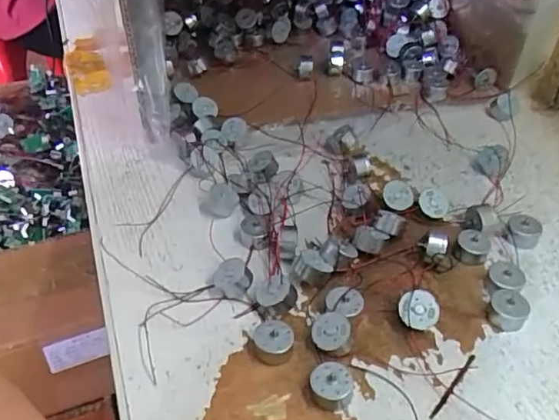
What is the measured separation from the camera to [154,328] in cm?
32.8

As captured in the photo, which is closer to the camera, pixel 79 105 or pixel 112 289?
pixel 112 289

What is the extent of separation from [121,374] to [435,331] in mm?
191

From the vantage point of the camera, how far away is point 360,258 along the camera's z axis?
1.198 ft

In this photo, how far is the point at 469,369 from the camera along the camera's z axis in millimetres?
313

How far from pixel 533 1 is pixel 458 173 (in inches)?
6.67

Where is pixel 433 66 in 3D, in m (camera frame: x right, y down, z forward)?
(0.158, -0.147, 0.548)

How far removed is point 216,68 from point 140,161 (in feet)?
0.530

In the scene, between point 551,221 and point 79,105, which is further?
point 79,105

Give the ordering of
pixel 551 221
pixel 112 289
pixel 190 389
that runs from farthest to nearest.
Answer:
1. pixel 551 221
2. pixel 112 289
3. pixel 190 389

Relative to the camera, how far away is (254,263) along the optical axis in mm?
374

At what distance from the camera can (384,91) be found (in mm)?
521

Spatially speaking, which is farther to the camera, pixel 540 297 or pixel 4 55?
pixel 4 55

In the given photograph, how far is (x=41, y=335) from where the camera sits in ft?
1.876

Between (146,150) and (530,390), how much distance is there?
0.345 m

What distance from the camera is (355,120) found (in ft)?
1.635

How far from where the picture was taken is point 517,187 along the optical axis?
437 mm

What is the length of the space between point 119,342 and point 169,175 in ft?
0.531

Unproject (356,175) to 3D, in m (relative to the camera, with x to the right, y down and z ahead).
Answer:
(0.062, -0.028, 0.429)

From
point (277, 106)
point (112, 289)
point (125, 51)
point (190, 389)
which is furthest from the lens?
point (125, 51)

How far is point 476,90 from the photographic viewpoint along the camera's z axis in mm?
533

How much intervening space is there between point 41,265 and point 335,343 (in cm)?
34.7

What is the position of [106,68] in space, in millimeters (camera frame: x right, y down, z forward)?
(-186, -152, 567)
